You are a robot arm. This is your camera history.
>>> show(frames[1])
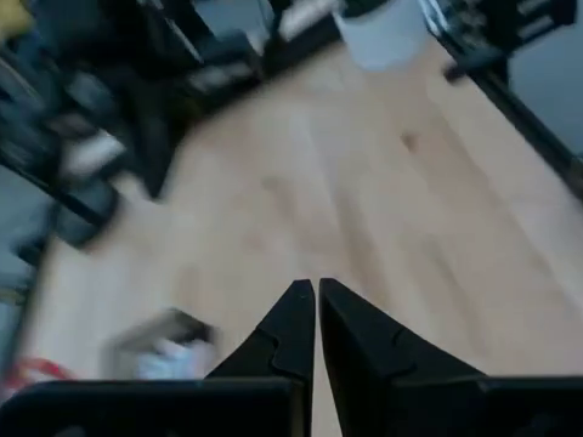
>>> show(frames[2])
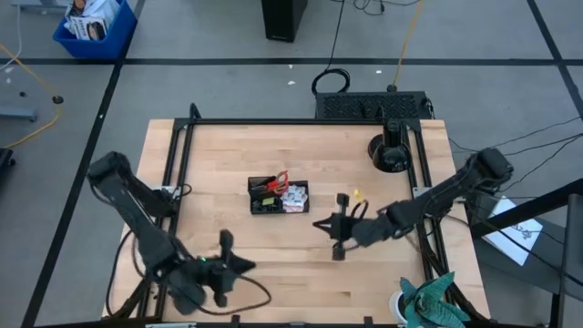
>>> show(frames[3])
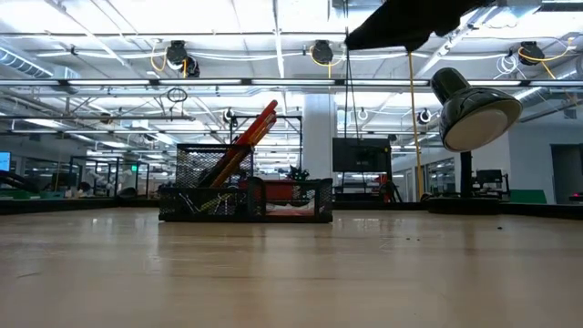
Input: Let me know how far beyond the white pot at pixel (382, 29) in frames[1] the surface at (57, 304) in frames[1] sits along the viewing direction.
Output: Approx. 11.8 centimeters.
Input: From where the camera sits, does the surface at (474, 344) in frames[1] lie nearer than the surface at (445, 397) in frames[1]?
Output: No.
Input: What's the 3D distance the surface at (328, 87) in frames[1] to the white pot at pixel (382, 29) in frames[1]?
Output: Approx. 10.3 centimeters.
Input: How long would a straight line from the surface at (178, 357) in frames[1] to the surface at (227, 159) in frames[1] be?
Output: Approx. 28.4 centimeters.
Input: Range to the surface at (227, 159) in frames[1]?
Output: Approx. 57.2 centimeters.
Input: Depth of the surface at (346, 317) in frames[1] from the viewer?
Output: Approx. 8.0 centimeters.
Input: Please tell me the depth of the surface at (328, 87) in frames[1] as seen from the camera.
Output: Approx. 54.7 centimeters.
